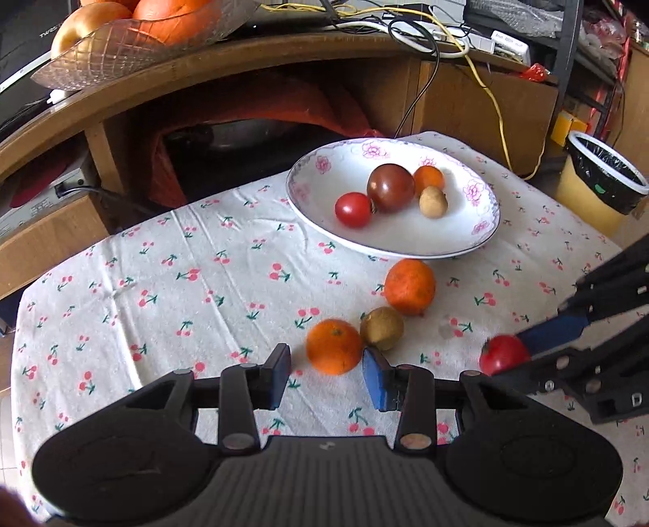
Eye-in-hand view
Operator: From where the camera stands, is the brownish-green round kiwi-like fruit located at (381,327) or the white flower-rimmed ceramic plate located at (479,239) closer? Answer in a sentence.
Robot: From the camera's viewpoint, the closer of the brownish-green round kiwi-like fruit located at (381,327) and the white flower-rimmed ceramic plate located at (479,239) is the brownish-green round kiwi-like fruit.
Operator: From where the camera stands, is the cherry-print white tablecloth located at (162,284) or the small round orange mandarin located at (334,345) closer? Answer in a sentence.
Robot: From the camera's viewpoint, the closer of the cherry-print white tablecloth located at (162,284) and the small round orange mandarin located at (334,345) is the small round orange mandarin.
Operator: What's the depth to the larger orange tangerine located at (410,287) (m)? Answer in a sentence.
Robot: From the viewpoint of this photo, the larger orange tangerine located at (410,287) is 0.173 metres away.
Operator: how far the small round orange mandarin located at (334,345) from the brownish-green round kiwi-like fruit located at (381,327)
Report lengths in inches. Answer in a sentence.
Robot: The distance of the small round orange mandarin located at (334,345) from the brownish-green round kiwi-like fruit located at (381,327) is about 1.2 inches.
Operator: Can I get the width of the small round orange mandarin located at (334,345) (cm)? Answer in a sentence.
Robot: The small round orange mandarin located at (334,345) is roughly 3.0 centimetres across.
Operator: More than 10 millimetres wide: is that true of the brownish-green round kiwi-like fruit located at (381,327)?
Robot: yes
